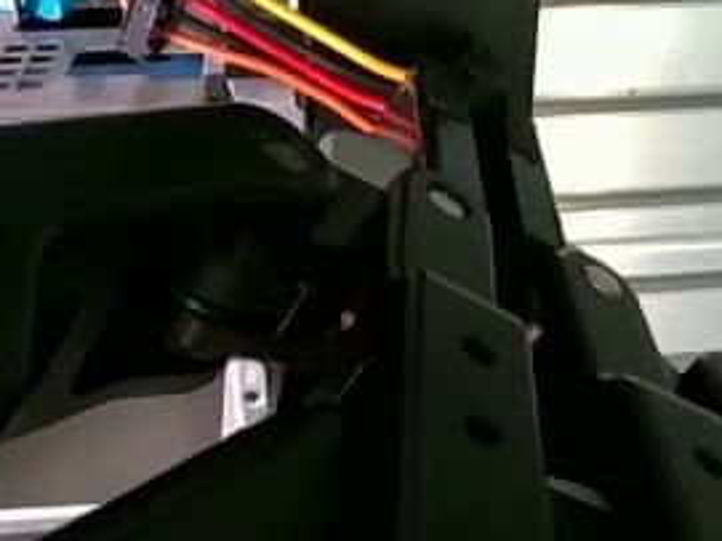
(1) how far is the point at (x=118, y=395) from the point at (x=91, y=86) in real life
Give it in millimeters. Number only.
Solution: 120
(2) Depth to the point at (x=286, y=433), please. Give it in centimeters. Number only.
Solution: 8.8
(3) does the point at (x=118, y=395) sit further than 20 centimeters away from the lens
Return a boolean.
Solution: False
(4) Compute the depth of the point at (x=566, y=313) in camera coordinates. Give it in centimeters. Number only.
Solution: 11.9
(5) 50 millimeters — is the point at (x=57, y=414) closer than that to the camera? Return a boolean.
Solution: False
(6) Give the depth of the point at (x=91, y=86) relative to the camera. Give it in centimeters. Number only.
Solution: 21.2
